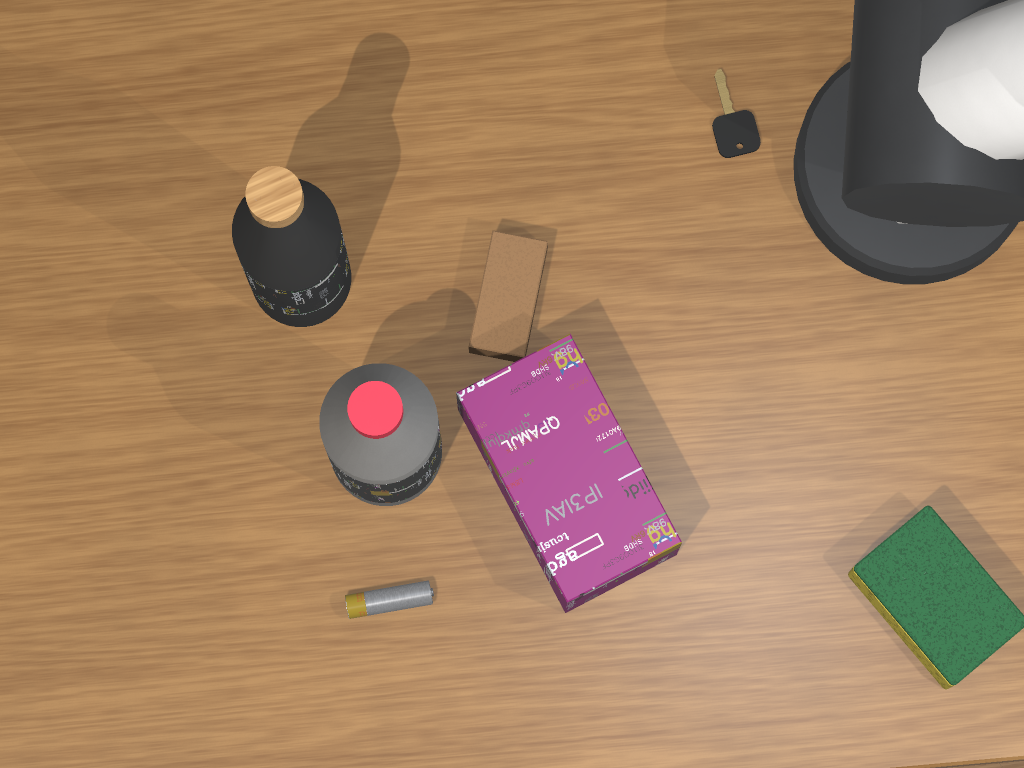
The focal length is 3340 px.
The box located at [508, 296] is at a depth of 2.0 m.
The estimated depth of the bottle located at [381, 434] from the camera is 1.8 m.
Of the battery located at [389, 599] and the surface at [1018, 765], the one with the larger depth is the surface at [1018, 765].
The box located at [508, 296] and the surface at [225, 399] are 0.2 m apart.
The segment joining the battery located at [389, 599] and the surface at [1018, 765] has a length of 0.9 m.
